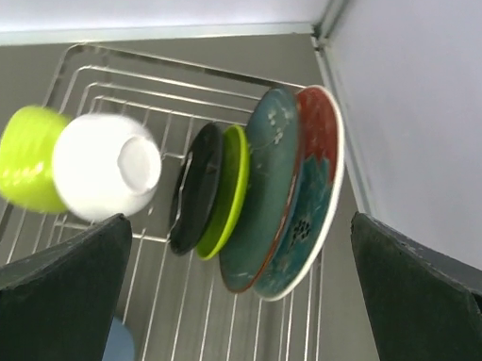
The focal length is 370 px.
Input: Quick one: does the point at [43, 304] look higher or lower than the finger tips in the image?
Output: The point at [43, 304] is lower in the image.
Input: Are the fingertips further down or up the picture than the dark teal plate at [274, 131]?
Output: The fingertips are further down in the picture.
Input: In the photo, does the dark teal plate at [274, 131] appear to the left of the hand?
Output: No
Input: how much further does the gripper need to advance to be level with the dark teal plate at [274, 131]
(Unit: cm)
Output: Along the tool axis, the dark teal plate at [274, 131] sits beyond the tool tip by 20.4 cm.
